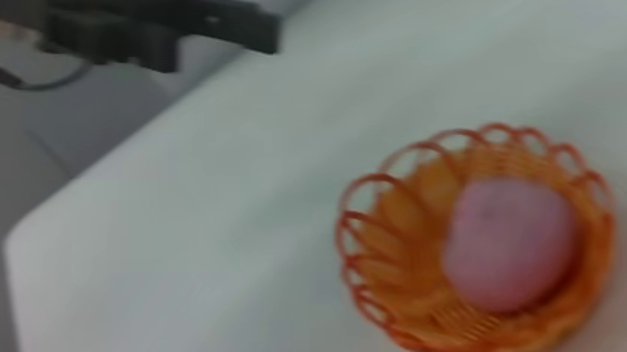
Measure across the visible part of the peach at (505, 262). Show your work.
True span ≈ 7.5 cm
Edges: (493, 311), (527, 181)
Apparent span = √((527 - 493)² + (311 - 181)²) = 134 px
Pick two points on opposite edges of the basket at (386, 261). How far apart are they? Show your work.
True span ≈ 16.1 cm
Edges: (344, 267), (615, 223)
Apparent span = √((615 - 344)² + (267 - 223)²) = 275 px
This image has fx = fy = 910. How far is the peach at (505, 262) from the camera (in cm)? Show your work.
Distance = focal length × true span / apparent span = 910 × 7.5 / 134 = 50.9 cm
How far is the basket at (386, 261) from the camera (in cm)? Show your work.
Distance = focal length × true span / apparent span = 910 × 16.1 / 275 = 53.3 cm
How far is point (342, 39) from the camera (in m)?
0.879
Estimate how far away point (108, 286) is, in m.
0.759
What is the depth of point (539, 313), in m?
0.464
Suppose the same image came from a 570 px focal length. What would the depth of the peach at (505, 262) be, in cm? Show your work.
Distance = focal length × true span / apparent span = 570 × 7.5 / 134 = 31.9 cm
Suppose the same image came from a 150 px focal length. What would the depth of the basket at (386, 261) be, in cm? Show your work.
Distance = focal length × true span / apparent span = 150 × 16.1 / 275 = 8.8 cm
